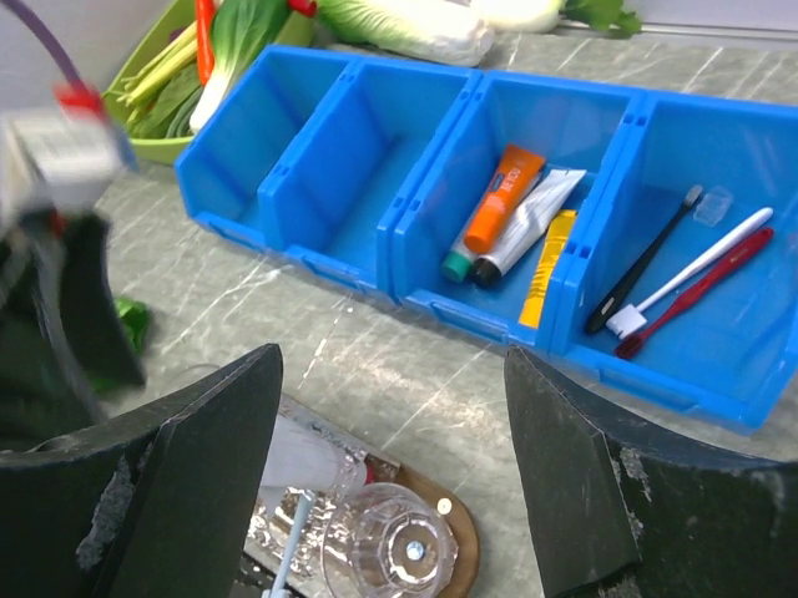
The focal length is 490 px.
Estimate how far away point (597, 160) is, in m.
0.50
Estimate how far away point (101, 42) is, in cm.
75.1
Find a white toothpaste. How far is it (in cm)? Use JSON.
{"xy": [528, 224], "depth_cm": 49.7}
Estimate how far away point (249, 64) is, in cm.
66.3
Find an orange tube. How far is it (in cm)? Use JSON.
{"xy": [519, 167], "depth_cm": 52.4}
